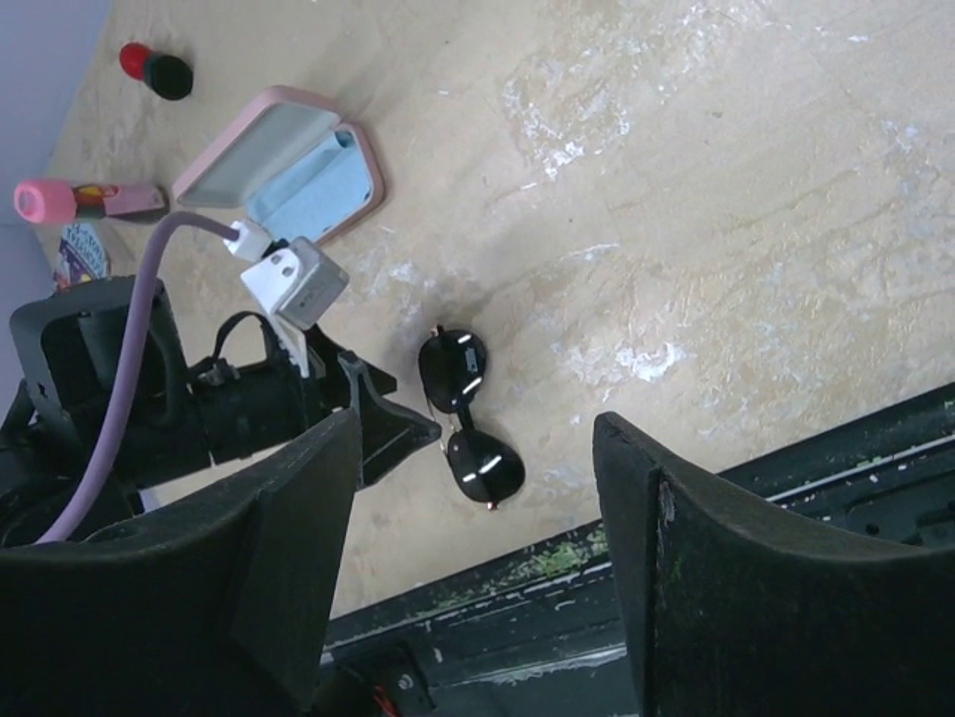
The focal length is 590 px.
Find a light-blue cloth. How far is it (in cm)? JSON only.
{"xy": [314, 194], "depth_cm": 51.0}
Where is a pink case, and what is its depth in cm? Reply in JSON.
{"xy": [287, 120], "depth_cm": 43.9}
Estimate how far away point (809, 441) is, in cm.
33.7
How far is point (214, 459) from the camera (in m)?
0.35
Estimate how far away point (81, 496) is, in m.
0.27
